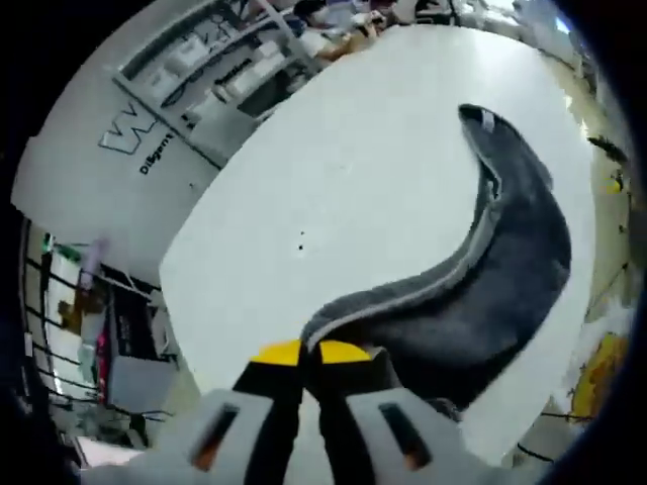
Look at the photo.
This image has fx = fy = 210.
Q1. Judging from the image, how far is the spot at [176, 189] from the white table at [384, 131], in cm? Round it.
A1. roughly 238 centimetres

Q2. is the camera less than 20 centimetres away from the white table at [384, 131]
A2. no

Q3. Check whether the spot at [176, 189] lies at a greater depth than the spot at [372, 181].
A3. yes

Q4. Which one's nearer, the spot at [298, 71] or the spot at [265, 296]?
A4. the spot at [265, 296]

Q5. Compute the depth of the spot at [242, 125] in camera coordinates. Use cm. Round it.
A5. roughly 123 centimetres

